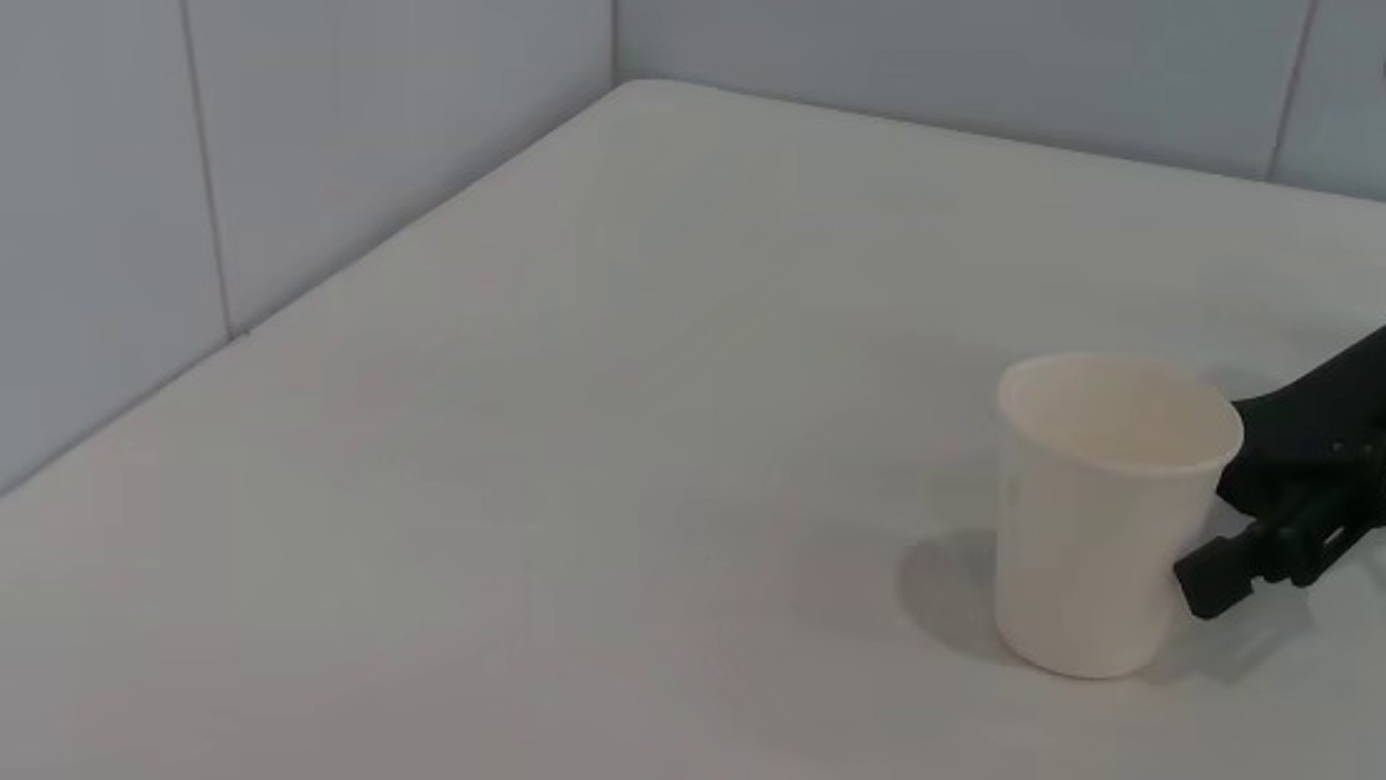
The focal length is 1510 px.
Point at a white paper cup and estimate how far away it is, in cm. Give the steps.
Position in the image: (1113, 512)
Endpoints: (1116, 677), (1121, 355)
Span in pixels = √((1121 - 1116)² + (677 - 355)²) = 322 px
True span ≈ 10.2 cm
Distance from the camera = focal length × true span / span in pixels = 1510 × 10.2 / 322 = 47.8 cm
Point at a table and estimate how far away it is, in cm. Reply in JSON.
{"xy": [502, 649], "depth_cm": 46.8}
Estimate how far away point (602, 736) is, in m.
0.44
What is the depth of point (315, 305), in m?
0.66
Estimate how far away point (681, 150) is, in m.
0.85
